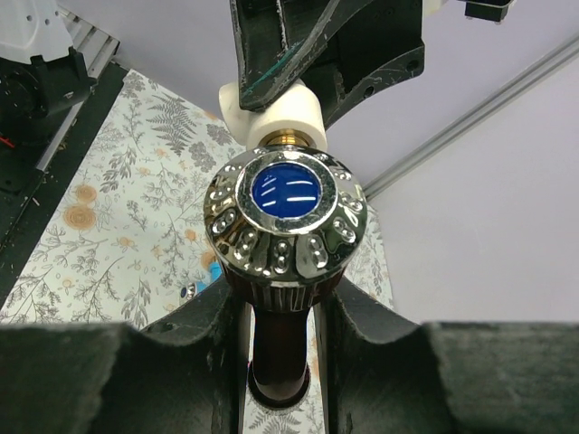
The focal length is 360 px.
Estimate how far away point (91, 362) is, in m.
0.033
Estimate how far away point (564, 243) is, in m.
0.601
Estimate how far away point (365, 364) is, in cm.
5.5
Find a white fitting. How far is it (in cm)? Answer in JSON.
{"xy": [296, 110], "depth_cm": 15.4}
